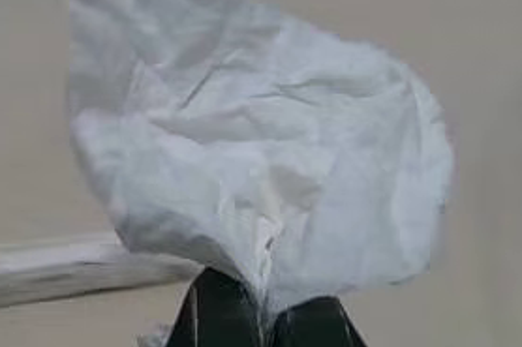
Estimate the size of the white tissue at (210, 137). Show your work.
Physical span ≈ 6.8 cm
Endpoints: (67, 81), (436, 227)
Span in pixels = √((436 - 67)² + (227 - 81)²) = 397 px
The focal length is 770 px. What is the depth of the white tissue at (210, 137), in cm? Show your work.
Depth = focal length · physical span / span in pixels = 770 · 6.8 / 397 = 13.2 cm
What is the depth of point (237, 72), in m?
0.136
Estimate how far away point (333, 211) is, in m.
0.112
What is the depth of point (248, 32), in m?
0.137
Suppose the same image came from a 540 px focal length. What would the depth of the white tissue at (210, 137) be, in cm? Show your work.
Depth = focal length · physical span / span in pixels = 540 · 6.8 / 397 = 9.2 cm
